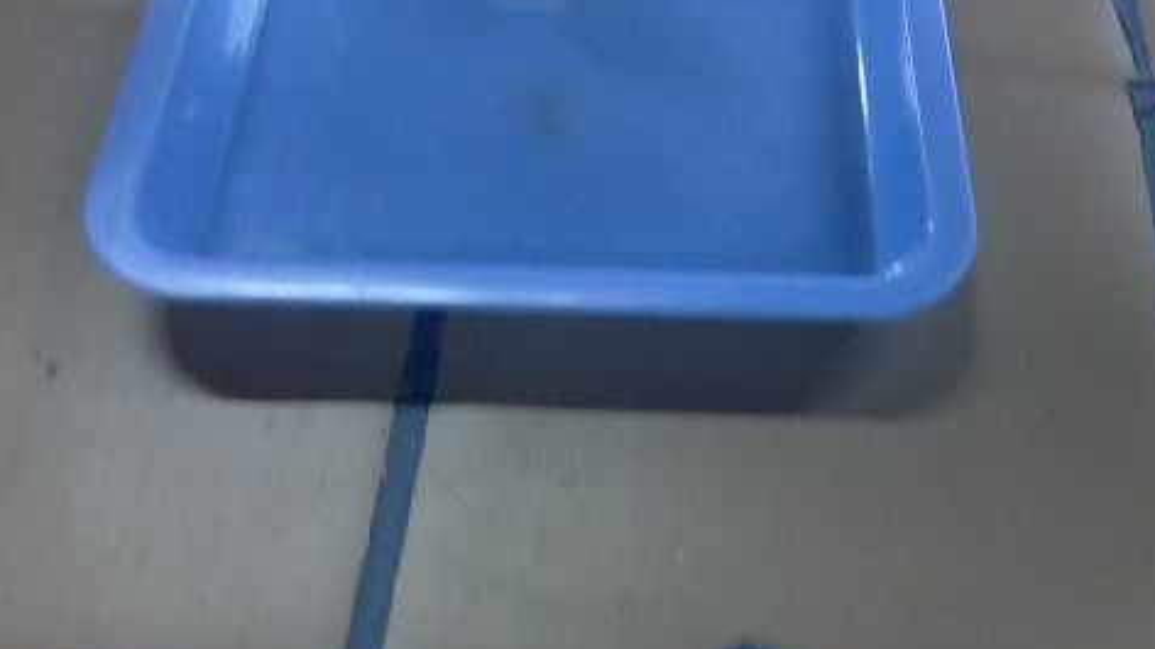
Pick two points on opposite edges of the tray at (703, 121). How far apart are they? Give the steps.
Real size ≈ 26.6 cm
Edges: (130, 71), (950, 71)
Size in pixels = 950 − 130 = 820 px
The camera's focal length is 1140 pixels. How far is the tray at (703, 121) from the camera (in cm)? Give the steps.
Depth = focal length × real size / size in pixels = 1140 × 26.6 / 820 = 37.0 cm
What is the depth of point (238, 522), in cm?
31.8
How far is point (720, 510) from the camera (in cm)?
32.5
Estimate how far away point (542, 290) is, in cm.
32.1
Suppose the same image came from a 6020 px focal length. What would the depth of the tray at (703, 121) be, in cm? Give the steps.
Depth = focal length × real size / size in pixels = 6020 × 26.6 / 820 = 195.3 cm
